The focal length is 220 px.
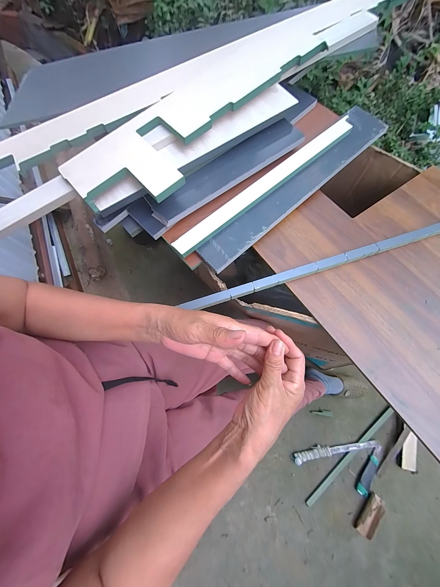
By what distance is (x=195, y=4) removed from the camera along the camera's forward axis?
1098mm

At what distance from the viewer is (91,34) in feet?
5.632

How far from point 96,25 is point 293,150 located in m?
2.237

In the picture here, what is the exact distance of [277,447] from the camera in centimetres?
84.4

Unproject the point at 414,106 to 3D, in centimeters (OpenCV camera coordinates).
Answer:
(96.7, -93.0, 111.8)

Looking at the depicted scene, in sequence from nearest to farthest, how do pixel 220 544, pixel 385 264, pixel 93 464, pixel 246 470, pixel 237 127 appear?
pixel 246 470, pixel 93 464, pixel 385 264, pixel 237 127, pixel 220 544

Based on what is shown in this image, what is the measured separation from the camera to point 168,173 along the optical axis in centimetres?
48.4

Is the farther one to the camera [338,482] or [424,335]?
[338,482]

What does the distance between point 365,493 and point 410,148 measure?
1.505m

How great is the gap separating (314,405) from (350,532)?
0.387m

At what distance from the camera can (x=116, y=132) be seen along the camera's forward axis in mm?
439

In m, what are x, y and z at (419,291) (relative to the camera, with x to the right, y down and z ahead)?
(0.372, -0.004, 0.419)

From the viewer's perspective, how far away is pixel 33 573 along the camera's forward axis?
0.506 feet

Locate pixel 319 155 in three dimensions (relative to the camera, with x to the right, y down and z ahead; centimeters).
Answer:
(22.1, -30.4, 49.7)

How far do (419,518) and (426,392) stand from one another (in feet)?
2.628

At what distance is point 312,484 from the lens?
2.570 ft

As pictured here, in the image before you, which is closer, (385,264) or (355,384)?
(385,264)

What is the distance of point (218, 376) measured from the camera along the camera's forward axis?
18.36 inches

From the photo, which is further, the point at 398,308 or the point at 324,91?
the point at 324,91

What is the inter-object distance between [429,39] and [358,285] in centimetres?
219.9

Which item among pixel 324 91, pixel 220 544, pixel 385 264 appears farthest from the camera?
pixel 324 91

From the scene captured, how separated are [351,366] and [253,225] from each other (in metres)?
0.773

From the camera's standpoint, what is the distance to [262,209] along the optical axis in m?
0.464
